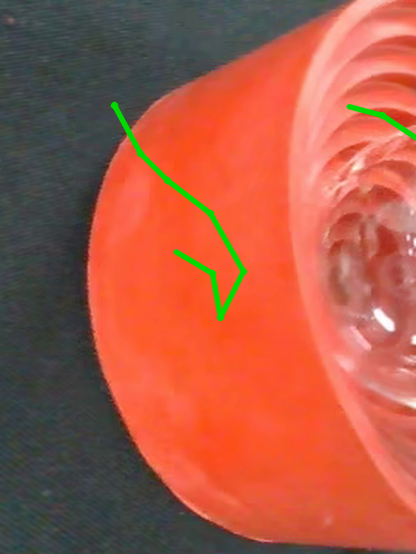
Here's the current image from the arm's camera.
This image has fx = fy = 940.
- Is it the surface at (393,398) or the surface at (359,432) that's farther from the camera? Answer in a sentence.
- The surface at (393,398) is deeper.
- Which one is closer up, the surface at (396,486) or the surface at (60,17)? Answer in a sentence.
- The surface at (396,486) is in front.
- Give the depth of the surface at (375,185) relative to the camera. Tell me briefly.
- 15.7 cm from the camera.
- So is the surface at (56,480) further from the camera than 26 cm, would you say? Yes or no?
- No.
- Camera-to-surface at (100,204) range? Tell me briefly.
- Around 16.3 cm.
